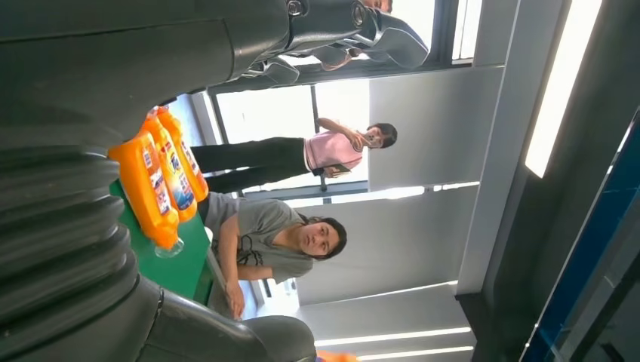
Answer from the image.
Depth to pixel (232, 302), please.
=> Close to 1.29m.
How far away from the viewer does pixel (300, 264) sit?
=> That's 1.43m.
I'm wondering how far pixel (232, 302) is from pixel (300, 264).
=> Roughly 0.32m.
